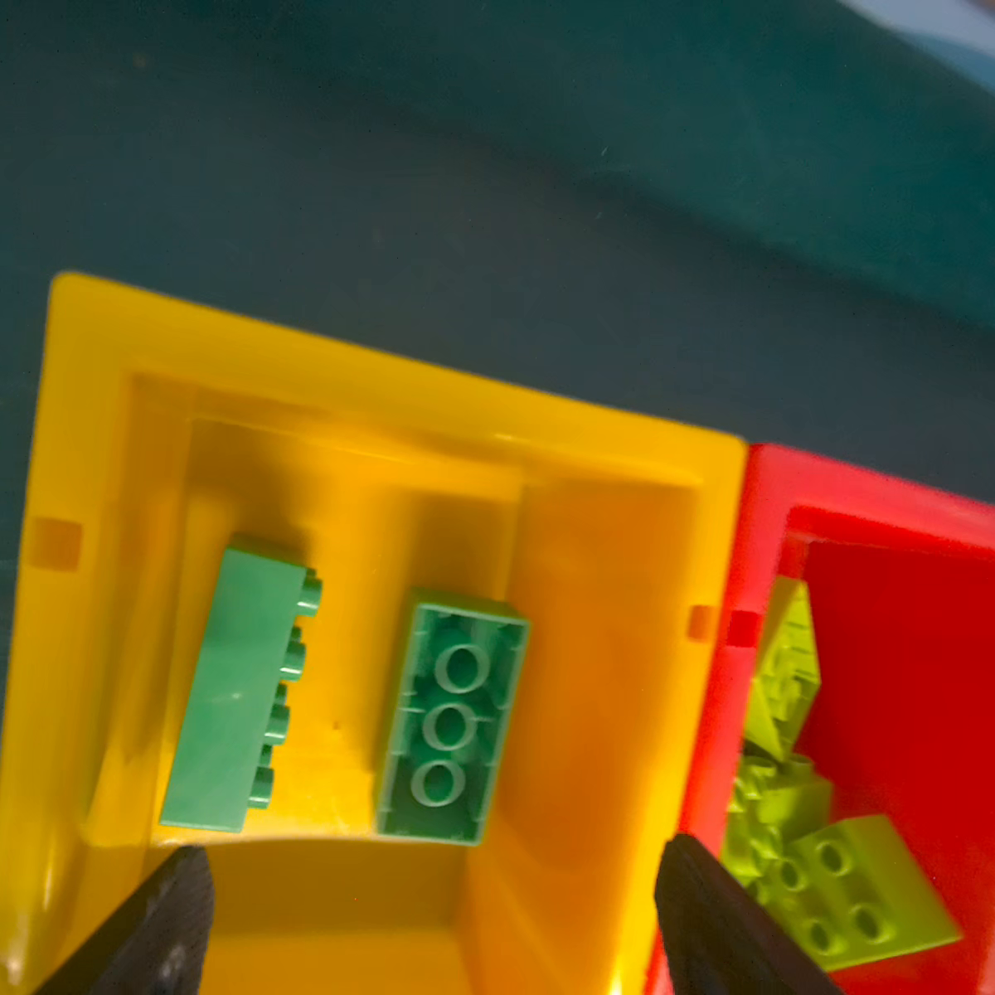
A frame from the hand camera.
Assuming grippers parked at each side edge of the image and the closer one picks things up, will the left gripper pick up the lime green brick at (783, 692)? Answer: No
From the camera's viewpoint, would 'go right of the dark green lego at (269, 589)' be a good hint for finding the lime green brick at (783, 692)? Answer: Yes
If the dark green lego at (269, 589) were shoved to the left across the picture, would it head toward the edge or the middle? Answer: The edge
